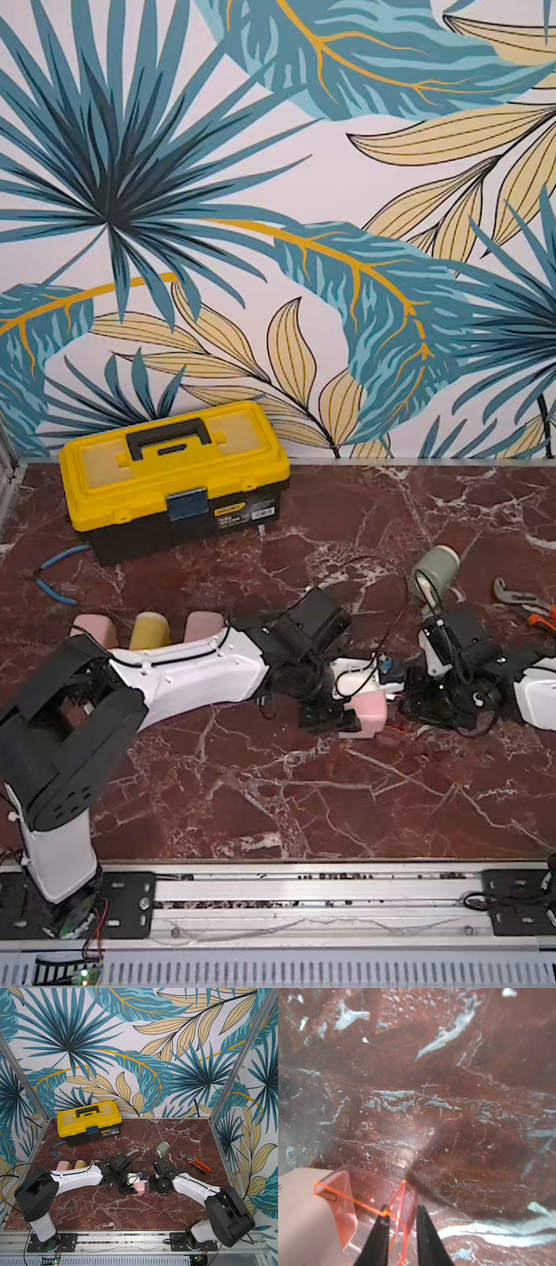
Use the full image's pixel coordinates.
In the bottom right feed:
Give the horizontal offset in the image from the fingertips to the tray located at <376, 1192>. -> Left by 2.0 cm.
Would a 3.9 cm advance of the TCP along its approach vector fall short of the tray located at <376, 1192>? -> No.
